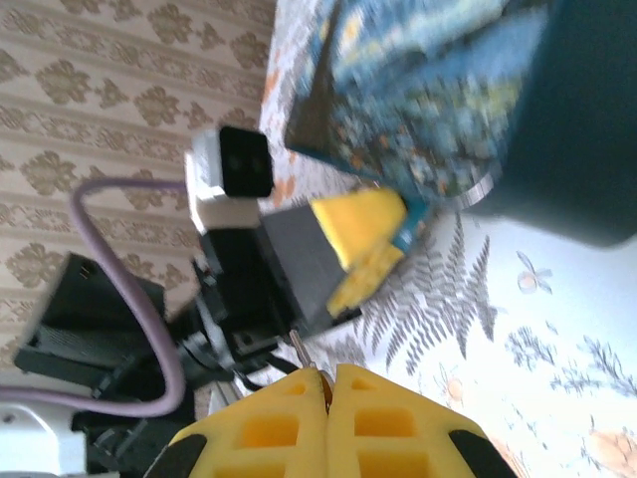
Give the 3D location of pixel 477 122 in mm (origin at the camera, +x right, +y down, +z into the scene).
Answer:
(40, -30, 100)

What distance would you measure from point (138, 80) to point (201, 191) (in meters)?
0.535

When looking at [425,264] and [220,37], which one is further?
[220,37]

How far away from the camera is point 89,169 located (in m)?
0.610

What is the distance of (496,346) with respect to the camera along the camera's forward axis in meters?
0.178

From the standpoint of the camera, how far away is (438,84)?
0.117 metres

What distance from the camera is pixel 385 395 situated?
0.246 feet

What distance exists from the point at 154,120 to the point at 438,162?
644 millimetres

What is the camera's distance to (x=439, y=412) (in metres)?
0.069

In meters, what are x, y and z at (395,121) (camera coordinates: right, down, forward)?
(0.026, -0.040, 0.135)

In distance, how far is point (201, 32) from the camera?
2.201ft

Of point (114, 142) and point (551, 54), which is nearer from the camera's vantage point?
point (551, 54)

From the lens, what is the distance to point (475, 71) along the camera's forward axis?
0.342ft

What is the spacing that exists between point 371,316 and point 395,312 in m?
0.027

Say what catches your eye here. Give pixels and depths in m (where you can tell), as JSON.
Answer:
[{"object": "purple cable", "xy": [130, 289]}, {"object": "key", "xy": [297, 349]}, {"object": "box", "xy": [428, 111], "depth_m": 0.120}]

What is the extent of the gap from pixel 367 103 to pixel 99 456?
267 millimetres

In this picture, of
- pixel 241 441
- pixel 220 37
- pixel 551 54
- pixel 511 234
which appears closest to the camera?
pixel 241 441

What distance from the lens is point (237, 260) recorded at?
0.190m
